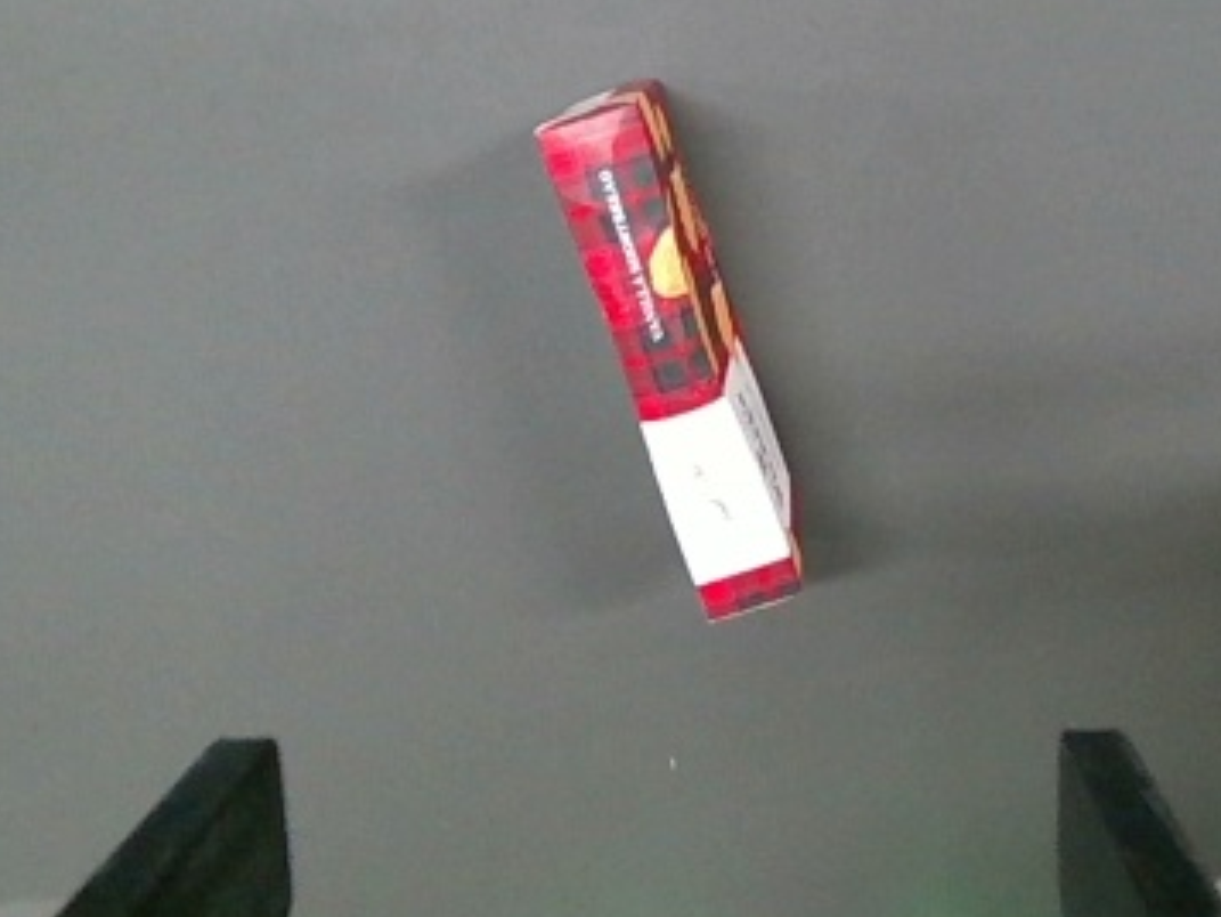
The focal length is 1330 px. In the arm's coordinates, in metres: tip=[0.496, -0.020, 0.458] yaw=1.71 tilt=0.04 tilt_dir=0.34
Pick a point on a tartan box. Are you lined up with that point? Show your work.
Tartan box: pixel (607, 152)
Spot straight below the gripper: (717, 224)
Offset right in the image ≈ -0.040 m
Offset up in the image ≈ 0.041 m
Image right, in the arm's axes = (cos(yaw), sin(yaw)) = (cos(1.71), sin(1.71)) = (-0.139, 0.990)
Image up, in the arm's axes = (-sin(yaw), cos(yaw)) = (-0.990, -0.139)
Move = offset right * image right + offset up * image up = -0.040 * (-0.139, 0.990) + 0.041 * (-0.990, -0.139) = (-0.035, -0.045) m
Goal = tip + move = (0.496, -0.020) + (-0.035, -0.045) = (0.461, -0.065) m
Distance to move = sqrt((-0.035)^2 + (-0.045)^2) = 0.057 m
Lined up (within 0.02 m)? 0.057 >= 0.02, so no
